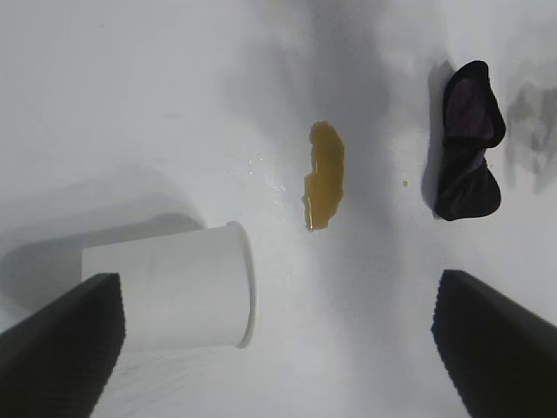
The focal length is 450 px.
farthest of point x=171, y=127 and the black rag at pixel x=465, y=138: The black rag at pixel x=465, y=138
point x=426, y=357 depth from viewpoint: 38.6 centimeters
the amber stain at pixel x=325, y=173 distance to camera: 31.4 centimeters
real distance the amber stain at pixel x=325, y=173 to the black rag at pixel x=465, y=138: 11.1 centimeters
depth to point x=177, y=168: 25.8 centimeters
